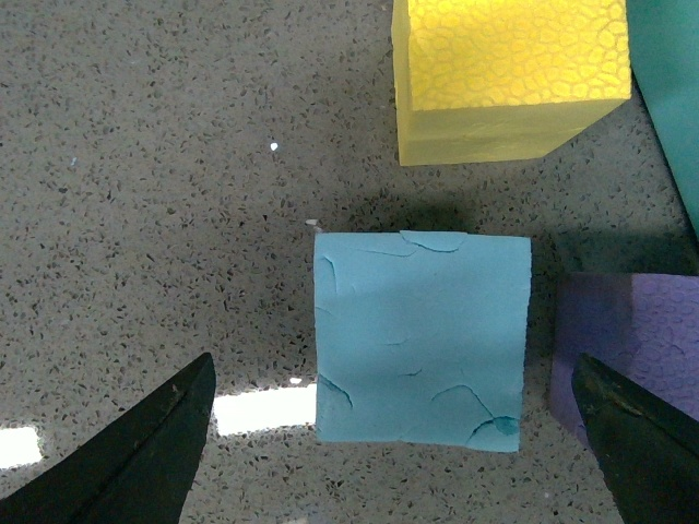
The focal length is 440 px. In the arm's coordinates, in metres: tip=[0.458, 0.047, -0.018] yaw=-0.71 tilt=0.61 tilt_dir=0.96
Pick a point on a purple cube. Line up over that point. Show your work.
Purple cube: at (635, 321)
Spot straight below the gripper: (383, 355)
Gap right in the picture ≈ 0.067 m
Gap up in the picture ≈ 0.011 m
Picture right, in the arm's axes = (cos(yaw), sin(yaw)) = (cos(-0.71), sin(-0.71)) = (0.758, -0.652)
Picture up, in the arm's axes = (-sin(yaw), cos(yaw)) = (0.652, 0.758)
Move = gap right × picture right + gap up × picture up = 0.067 × (0.758, -0.652) + 0.011 × (0.652, 0.758) = (0.058, -0.035) m
Target = tip + move = (0.458, 0.047) + (0.058, -0.035) = (0.516, 0.012) m
Length of the move = √(0.058² + (-0.035)²) = 0.068 m
Lined up to begin with (within 0.02 m)? 0.068 ≥ 0.02, so no
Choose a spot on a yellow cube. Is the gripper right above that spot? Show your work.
Yellow cube: at (504, 79)
Spot straight below the gripper: (383, 355)
Gap right in the picture ≈ 0.030 m
Gap up in the picture ≈ 0.073 m
Picture right, in the arm's axes = (cos(yaw), sin(yaw)) = (cos(-0.71), sin(-0.71)) = (0.758, -0.652)
Picture up, in the arm's axes = (-sin(yaw), cos(yaw)) = (0.652, 0.758)
Move = gap right × picture right + gap up × picture up = 0.030 × (0.758, -0.652) + 0.073 × (0.652, 0.758) = (0.070, 0.036) m
Target = tip + move = (0.458, 0.047) + (0.070, 0.036) = (0.528, 0.083) m
Length of the move = √(0.070² + 0.036²) = 0.079 m
Lined up (within 0.02 m)? 0.079 ≥ 0.02, so no
